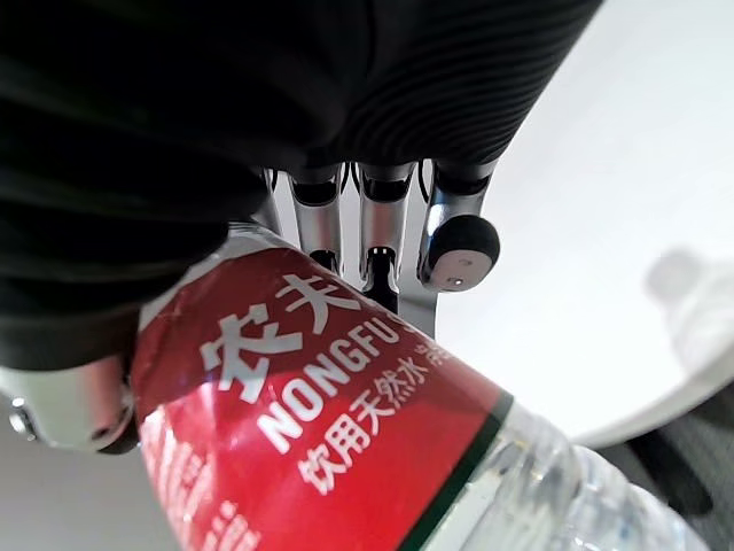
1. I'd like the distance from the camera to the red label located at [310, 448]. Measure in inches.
2.4
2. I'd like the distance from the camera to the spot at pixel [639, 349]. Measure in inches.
8.1
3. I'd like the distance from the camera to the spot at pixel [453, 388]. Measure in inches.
2.9
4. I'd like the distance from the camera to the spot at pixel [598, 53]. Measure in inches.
12.7
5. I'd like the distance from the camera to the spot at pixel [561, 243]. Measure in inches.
11.9
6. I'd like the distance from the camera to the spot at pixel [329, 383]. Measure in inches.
2.7
